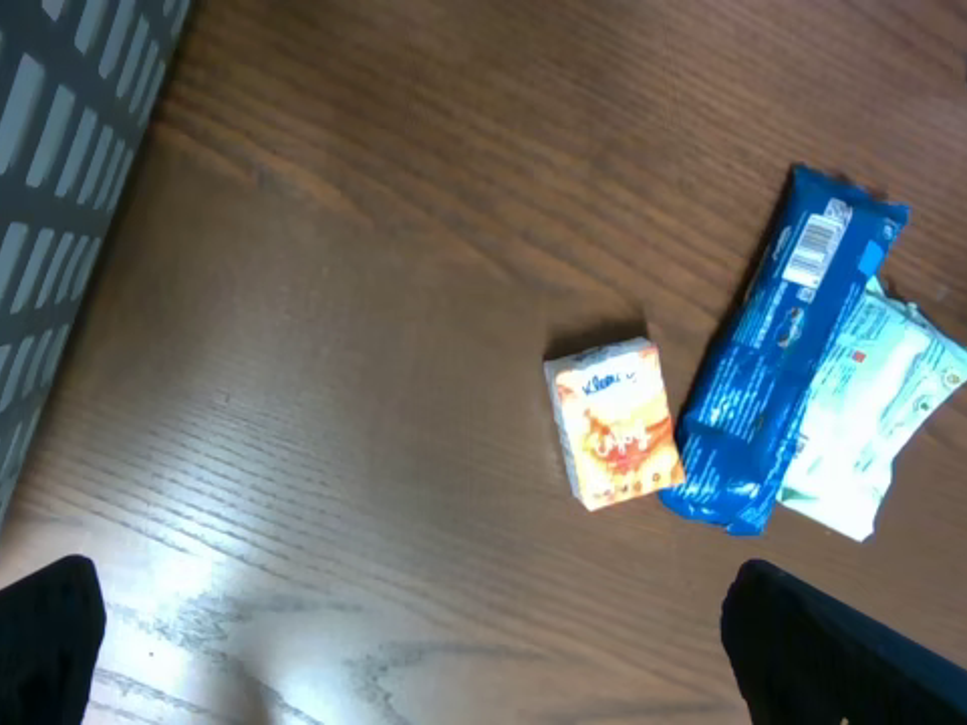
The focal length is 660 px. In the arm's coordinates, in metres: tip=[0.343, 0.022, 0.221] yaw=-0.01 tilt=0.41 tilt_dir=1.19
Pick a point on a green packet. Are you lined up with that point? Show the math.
Green packet: pixel (895, 369)
Going straight down, the gripper lands at: (332, 397)
Error right in the image ≈ 0.279 m
Error up in the image ≈ 0.018 m
Image right, in the arm's axes = (cos(yaw), sin(yaw)) = (cos(-0.01), sin(-0.01)) = (1.000, -0.010)
Image up, in the arm's axes = (-sin(yaw), cos(yaw)) = (0.010, 1.000)
Move = error right · image right + error up · image up = 0.279 · (1.000, -0.010) + 0.018 · (0.010, 1.000) = (0.279, 0.015) m
New position = tip + move = (0.343, 0.022) + (0.279, 0.015) = (0.622, 0.037) m
Distance to move = √(0.279² + 0.015²) = 0.279 m
Lined up (within 0.02 m)? 0.279 ≥ 0.02, so no
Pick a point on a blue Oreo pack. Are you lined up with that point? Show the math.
Blue Oreo pack: pixel (841, 228)
Going straight down, the gripper lands at: (332, 397)
Error right in the image ≈ 0.245 m
Error up in the image ≈ 0.087 m
Image right, in the arm's axes = (cos(yaw), sin(yaw)) = (cos(-0.01), sin(-0.01)) = (1.000, -0.010)
Image up, in the arm's axes = (-sin(yaw), cos(yaw)) = (0.010, 1.000)
Move = error right · image right + error up · image up = 0.245 · (1.000, -0.010) + 0.087 · (0.010, 1.000) = (0.246, 0.085) m
New position = tip + move = (0.343, 0.022) + (0.246, 0.085) = (0.589, 0.107) m
Distance to move = √(0.246² + 0.085²) = 0.260 m
Lined up (within 0.02 m)? 0.260 ≥ 0.02, so no
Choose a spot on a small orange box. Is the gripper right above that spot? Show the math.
Small orange box: pixel (603, 381)
Going straight down, the gripper lands at: (332, 397)
Error right in the image ≈ 0.127 m
Error up in the image ≈ 0.011 m
Image right, in the arm's axes = (cos(yaw), sin(yaw)) = (cos(-0.01), sin(-0.01)) = (1.000, -0.010)
Image up, in the arm's axes = (-sin(yaw), cos(yaw)) = (0.010, 1.000)
Move = error right · image right + error up · image up = 0.127 · (1.000, -0.010) + 0.011 · (0.010, 1.000) = (0.127, 0.010) m
New position = tip + move = (0.343, 0.022) + (0.127, 0.010) = (0.470, 0.032) m
Distance to move = √(0.127² + 0.010²) = 0.127 m
Lined up (within 0.02 m)? 0.127 ≥ 0.02, so no
